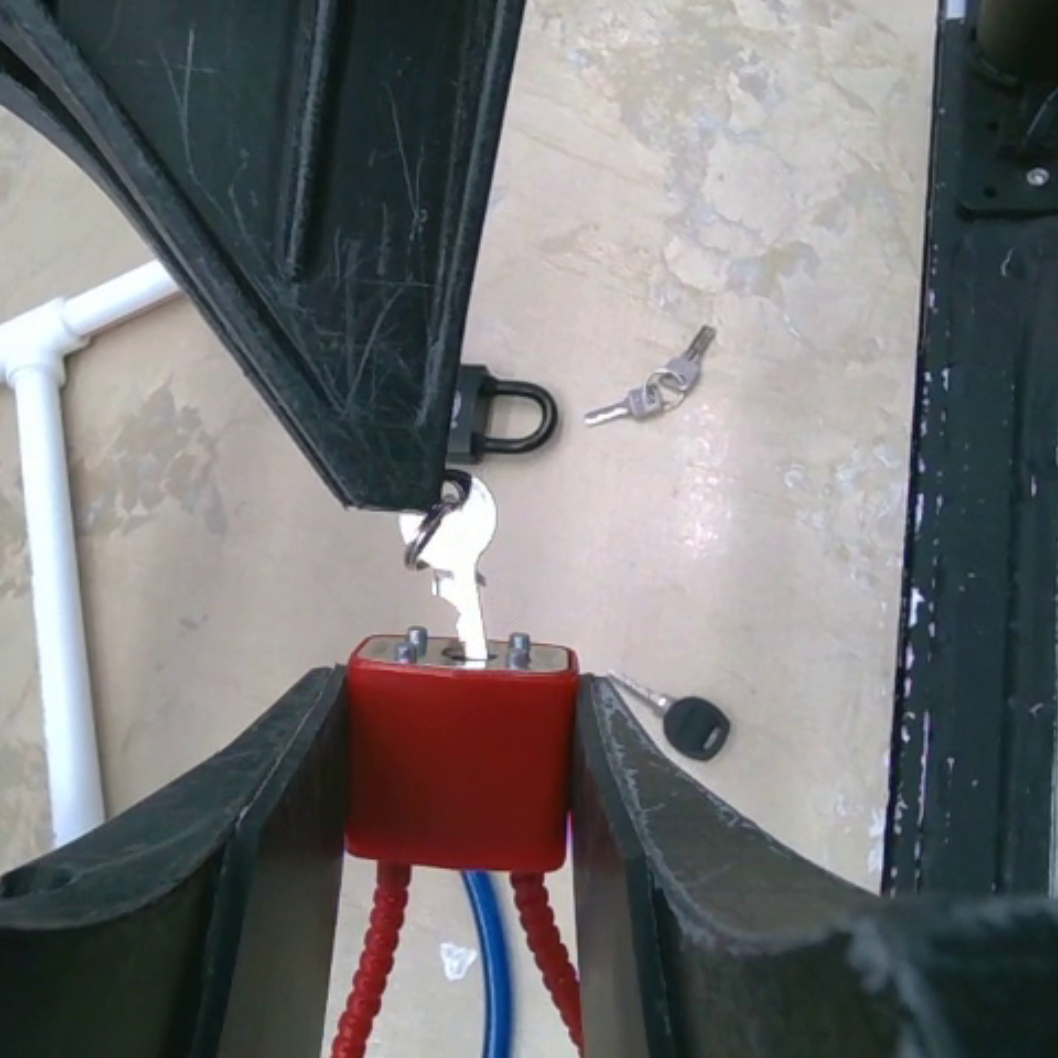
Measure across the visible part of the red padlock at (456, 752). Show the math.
True size: about 3.0 cm
Edge pixels: (448, 866), (464, 659)
Size in pixels = sqrt((464 - 448)^2 + (866 - 659)^2) = 208 px
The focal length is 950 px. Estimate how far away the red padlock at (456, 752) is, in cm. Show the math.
Depth = focal length * true size / size in pixels = 950 * 3.0 / 208 = 13.7 cm
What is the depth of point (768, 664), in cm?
43.8
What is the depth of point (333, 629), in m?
0.505
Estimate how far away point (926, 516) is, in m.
0.436
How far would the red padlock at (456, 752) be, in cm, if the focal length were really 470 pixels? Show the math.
Depth = focal length * true size / size in pixels = 470 * 3.0 / 208 = 6.8 cm
